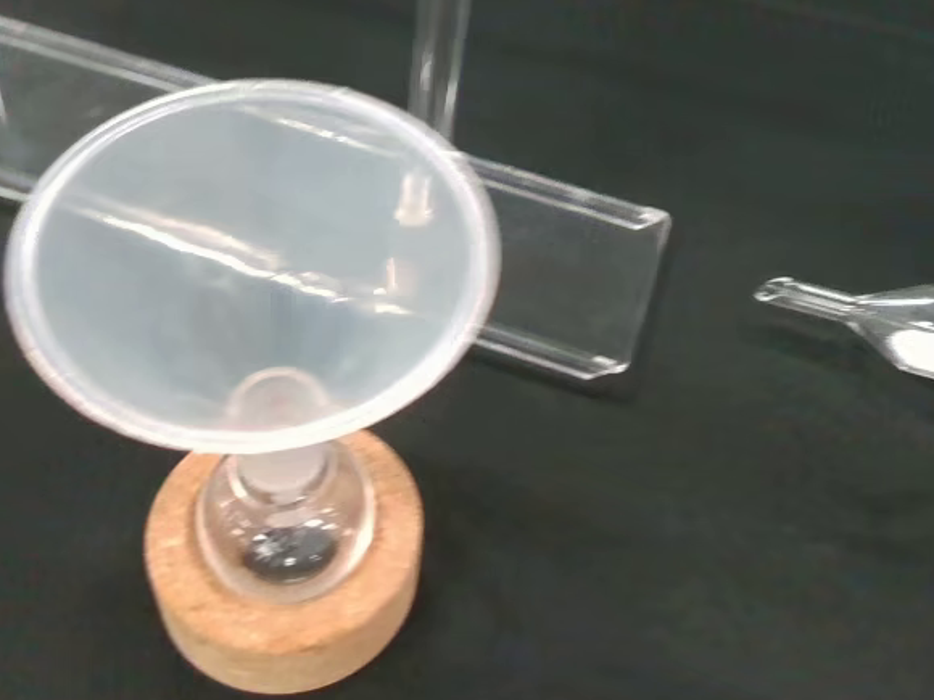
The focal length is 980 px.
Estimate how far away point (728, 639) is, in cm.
30.7
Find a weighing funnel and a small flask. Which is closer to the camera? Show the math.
Weighing funnel: pixel (889, 325), depth ≈ 39.5 cm
Small flask: pixel (281, 523), depth ≈ 27.3 cm
Comparison: 27.3 < 39.5
Closer: small flask
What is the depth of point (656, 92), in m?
0.499
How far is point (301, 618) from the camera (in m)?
0.268
